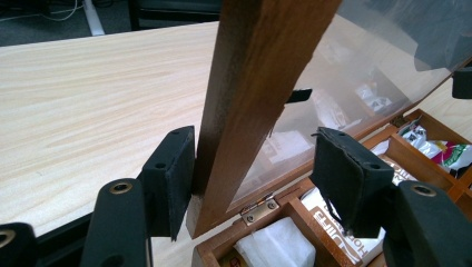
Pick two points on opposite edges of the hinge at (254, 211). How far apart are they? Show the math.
Physical span: about 2.3 cm
Edge pixels: (242, 219), (274, 200)
Span in pixels = sqrt((274 - 242)^2 + (219 - 200)^2) = 37 px
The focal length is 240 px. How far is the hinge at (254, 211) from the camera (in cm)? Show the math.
Distance = focal length * physical span / span in pixels = 240 * 2.3 / 37 = 14.9 cm
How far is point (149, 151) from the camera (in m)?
0.218
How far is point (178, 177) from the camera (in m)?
0.076
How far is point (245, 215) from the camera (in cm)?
14.1
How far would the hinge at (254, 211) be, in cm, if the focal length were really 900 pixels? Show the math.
Distance = focal length * physical span / span in pixels = 900 * 2.3 / 37 = 55.9 cm
